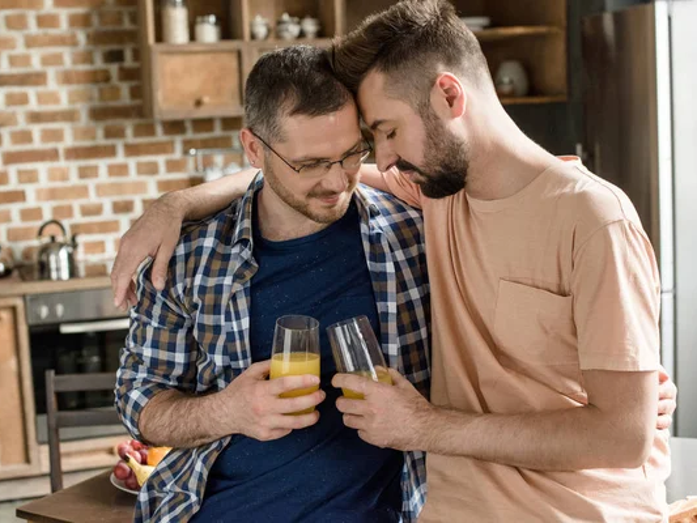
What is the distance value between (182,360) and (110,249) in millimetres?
2928

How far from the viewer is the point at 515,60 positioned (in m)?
5.22

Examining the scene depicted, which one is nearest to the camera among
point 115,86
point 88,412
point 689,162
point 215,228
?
point 215,228

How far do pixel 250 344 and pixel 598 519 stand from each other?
0.77 meters

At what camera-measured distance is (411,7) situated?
2.02 metres

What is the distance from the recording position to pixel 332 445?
2084 millimetres

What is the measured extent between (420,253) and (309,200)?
268 millimetres

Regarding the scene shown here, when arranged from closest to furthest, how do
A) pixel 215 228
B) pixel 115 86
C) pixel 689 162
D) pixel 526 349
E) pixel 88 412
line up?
pixel 526 349
pixel 215 228
pixel 88 412
pixel 689 162
pixel 115 86

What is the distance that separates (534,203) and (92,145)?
3.45 meters

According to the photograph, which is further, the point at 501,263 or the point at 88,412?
the point at 88,412

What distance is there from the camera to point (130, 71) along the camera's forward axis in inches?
193

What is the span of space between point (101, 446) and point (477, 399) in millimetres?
2946

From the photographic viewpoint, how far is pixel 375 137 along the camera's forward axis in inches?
80.4

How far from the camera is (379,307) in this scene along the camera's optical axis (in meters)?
2.12

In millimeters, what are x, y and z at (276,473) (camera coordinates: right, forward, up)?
(-143, 2084, -421)

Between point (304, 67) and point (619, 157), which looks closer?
point (304, 67)

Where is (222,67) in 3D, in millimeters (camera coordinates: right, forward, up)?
(-560, 4689, 866)

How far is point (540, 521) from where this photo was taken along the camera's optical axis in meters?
1.82

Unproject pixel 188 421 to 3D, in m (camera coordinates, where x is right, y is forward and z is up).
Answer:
(-0.31, 2.06, -0.31)

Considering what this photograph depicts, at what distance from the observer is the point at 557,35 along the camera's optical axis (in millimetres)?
4931

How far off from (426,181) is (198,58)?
290 cm

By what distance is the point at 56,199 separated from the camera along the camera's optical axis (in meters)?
4.89

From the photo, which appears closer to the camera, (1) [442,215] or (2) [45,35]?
(1) [442,215]
